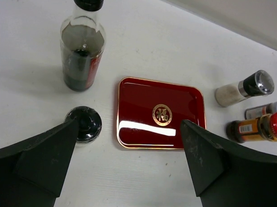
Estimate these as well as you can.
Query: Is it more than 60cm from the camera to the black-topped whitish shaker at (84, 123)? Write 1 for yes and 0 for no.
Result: 0
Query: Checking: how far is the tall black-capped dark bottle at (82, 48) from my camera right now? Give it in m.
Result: 0.235m
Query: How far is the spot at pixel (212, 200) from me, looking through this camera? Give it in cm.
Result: 9.2cm
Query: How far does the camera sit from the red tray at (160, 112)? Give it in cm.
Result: 44.4cm
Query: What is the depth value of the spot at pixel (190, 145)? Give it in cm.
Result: 12.6cm
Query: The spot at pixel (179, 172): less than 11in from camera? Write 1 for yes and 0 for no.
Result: 0
